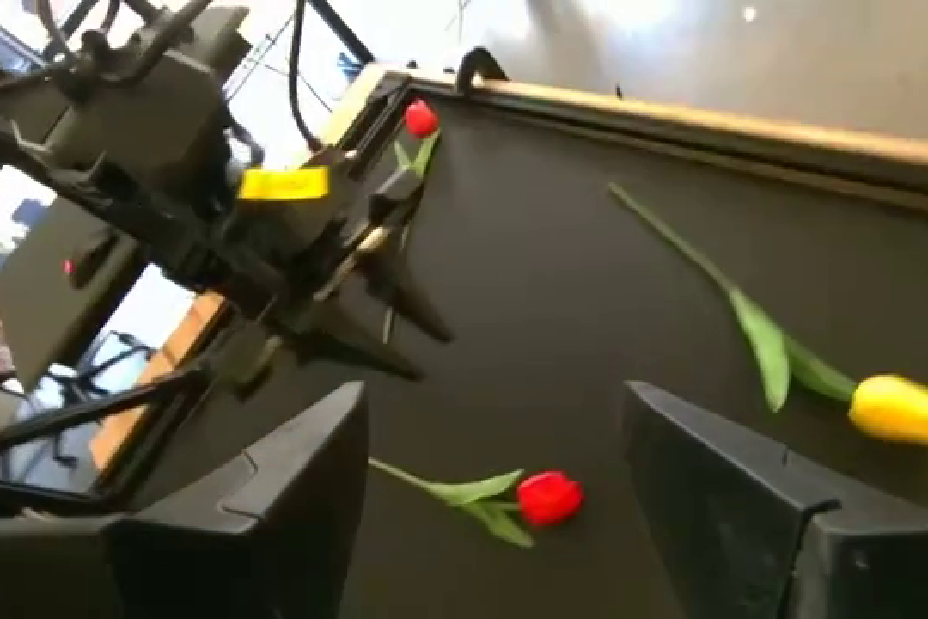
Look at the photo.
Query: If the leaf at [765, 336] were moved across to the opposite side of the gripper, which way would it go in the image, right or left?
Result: left
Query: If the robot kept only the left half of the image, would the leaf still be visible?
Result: no
